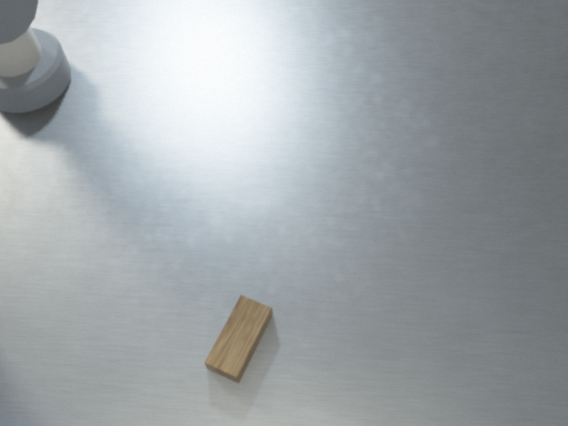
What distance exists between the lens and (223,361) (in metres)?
0.50

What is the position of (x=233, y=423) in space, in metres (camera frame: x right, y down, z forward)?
(-0.038, 0.158, 0.487)

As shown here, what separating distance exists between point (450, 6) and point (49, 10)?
0.45 metres

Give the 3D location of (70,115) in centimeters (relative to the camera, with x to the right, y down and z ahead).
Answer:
(-21.4, -9.8, 65.3)

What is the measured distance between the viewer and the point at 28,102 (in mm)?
643

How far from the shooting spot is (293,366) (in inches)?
19.98

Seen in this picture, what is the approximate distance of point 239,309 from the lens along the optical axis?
51.8cm

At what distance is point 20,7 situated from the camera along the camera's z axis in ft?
1.90

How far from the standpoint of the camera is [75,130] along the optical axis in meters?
0.64

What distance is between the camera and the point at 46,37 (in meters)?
0.66

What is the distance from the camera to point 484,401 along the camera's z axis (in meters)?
0.49

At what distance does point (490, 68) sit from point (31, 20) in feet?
1.46

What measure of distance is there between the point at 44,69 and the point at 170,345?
309mm

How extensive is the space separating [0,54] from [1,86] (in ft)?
0.11

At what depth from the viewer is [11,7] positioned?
0.57 meters

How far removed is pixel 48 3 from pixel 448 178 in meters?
0.49

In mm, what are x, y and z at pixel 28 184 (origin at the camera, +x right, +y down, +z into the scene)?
(-240, -27, 611)

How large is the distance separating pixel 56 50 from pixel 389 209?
366 millimetres
